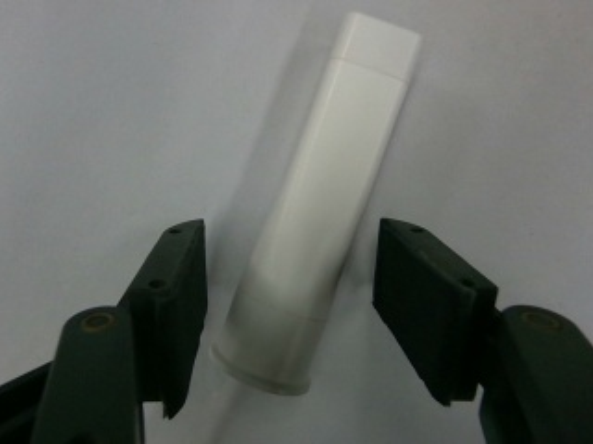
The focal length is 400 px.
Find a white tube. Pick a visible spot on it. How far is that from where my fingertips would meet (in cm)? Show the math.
Where the fingertips would meet: at (293, 249), depth ~ 11.4 cm
White tube: at (265, 343), depth ~ 9.2 cm
Ahead = object depth - fingertip depth = 9.2 - 11.4 = -2.2 cm
Right of the fingertips ~ -0.8 cm
Down from the fingertips ~ 2.0 cm
Distance = sqrt(ahead**2 + right**2 + down**2) = sqrt((-2.2)**2 + (-0.8)**2 + 2.0**2) = 3.1 cm
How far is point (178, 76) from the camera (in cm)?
11.2
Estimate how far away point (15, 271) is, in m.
0.114
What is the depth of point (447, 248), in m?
0.080
